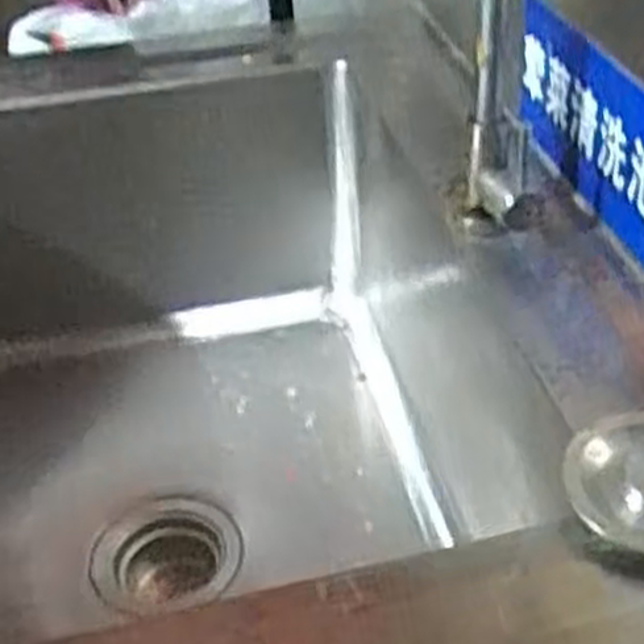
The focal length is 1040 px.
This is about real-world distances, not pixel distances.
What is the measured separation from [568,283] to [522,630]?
302 mm

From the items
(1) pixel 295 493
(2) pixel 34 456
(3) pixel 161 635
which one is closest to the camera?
(3) pixel 161 635

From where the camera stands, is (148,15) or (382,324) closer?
(148,15)

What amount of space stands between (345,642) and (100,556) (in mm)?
425

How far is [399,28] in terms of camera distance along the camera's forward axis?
0.863 m

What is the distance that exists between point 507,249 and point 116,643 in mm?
355

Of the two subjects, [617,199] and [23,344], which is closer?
[617,199]

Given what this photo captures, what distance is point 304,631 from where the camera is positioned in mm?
436

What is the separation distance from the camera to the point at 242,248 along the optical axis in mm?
955

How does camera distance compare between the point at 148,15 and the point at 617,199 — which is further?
the point at 148,15

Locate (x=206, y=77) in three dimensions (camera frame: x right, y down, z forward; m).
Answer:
(-0.094, -0.199, 0.848)

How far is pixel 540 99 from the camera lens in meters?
0.684

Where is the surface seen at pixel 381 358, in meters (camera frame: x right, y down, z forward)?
(0.054, 0.033, 0.951)

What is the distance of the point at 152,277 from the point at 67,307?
0.080 m

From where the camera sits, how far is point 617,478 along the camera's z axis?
1.588 ft

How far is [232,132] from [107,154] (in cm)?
10.5

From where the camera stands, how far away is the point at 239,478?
2.952 feet

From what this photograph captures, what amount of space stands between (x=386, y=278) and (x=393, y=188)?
9.4cm

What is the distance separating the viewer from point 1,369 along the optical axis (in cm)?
93.9

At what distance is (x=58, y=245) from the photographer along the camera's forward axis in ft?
2.989

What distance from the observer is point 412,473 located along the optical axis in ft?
2.728

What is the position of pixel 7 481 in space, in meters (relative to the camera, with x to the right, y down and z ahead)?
(-0.282, 0.143, 0.959)

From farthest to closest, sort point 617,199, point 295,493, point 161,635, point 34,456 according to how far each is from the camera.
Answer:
point 34,456 → point 295,493 → point 617,199 → point 161,635
